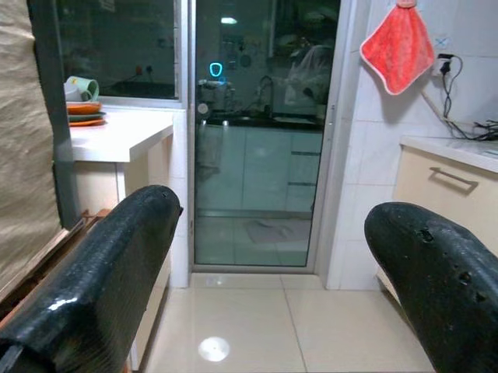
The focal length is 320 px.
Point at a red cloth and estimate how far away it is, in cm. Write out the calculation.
Position in the image: (398, 50)
Edges: (379, 26), (422, 73)
Size in pixels = √((422 - 379)² + (73 - 26)²) = 64 px
True size ≈ 20.4 cm
Depth = focal length × true size / size in pixels = 320 × 20.4 / 64 = 102.0 cm
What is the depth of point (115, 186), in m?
0.761
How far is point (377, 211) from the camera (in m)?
0.097
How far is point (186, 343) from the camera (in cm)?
109.0
